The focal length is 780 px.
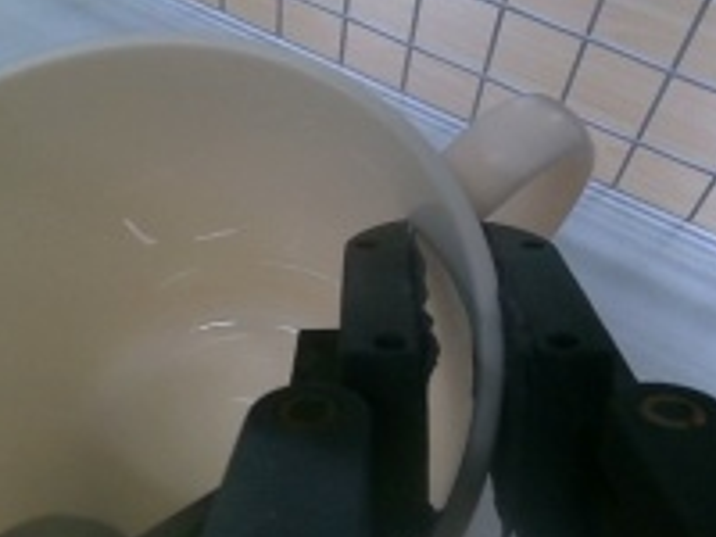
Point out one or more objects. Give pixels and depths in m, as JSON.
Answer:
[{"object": "cream mug", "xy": [62, 352], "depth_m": 0.170}]

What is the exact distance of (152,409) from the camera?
0.176 m

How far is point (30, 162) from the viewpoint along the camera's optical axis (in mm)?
143

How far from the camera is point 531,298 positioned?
0.284 ft

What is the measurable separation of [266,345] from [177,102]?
64 mm

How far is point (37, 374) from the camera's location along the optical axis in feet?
0.544

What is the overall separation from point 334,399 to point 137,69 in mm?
86

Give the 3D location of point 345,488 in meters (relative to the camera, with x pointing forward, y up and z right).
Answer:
(0.061, -0.017, -0.001)

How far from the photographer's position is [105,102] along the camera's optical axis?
14.0cm

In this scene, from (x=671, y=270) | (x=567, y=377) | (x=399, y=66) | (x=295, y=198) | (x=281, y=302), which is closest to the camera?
(x=567, y=377)

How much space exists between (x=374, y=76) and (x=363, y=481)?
225 millimetres

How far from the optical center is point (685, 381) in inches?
7.91

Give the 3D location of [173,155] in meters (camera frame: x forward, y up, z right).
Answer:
(0.158, 0.023, -0.037)

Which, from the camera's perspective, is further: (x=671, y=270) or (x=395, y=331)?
(x=671, y=270)

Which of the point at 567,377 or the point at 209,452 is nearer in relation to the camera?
the point at 567,377

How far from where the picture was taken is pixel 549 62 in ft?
0.964

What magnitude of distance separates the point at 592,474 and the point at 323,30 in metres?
0.243

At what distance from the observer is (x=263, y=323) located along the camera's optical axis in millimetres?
184
